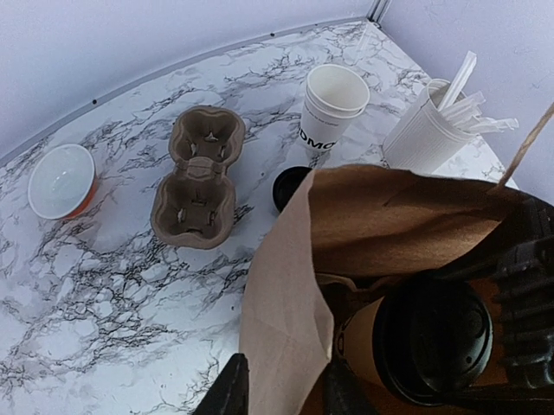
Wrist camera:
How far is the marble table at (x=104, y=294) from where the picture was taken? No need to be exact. approximately 340 millimeters
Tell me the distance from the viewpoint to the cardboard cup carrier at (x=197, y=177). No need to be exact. approximately 372 millimeters
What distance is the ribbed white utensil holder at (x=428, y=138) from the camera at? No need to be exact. approximately 382 millimeters
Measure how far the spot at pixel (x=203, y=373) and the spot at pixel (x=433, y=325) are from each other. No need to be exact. approximately 301 millimeters
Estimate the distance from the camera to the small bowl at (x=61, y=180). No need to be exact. approximately 356 millimeters
